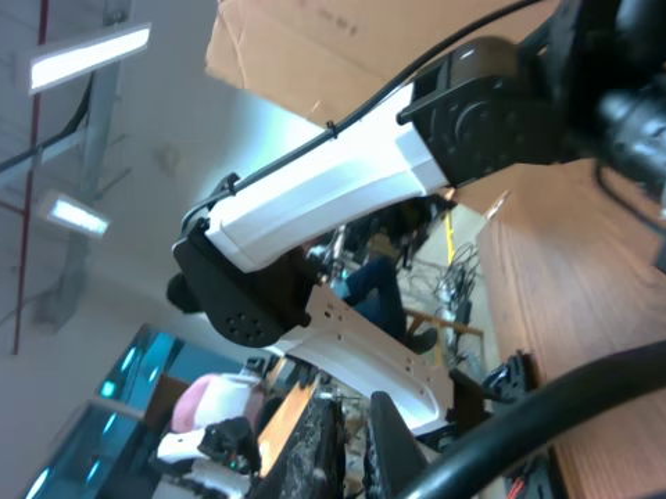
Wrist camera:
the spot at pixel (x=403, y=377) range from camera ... 44 cm
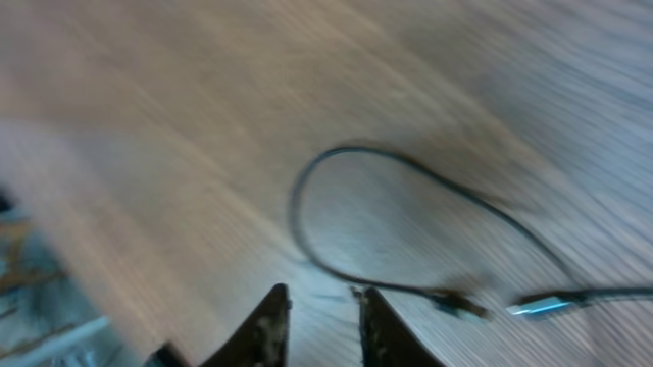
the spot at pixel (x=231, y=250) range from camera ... 29 cm
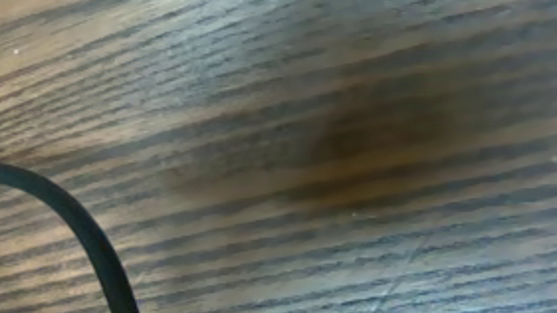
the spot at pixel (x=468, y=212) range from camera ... 12 cm
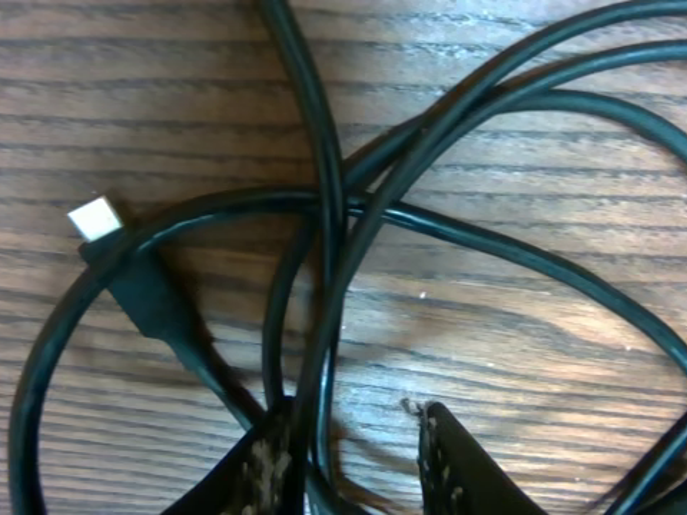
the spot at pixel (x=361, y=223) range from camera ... 9 cm
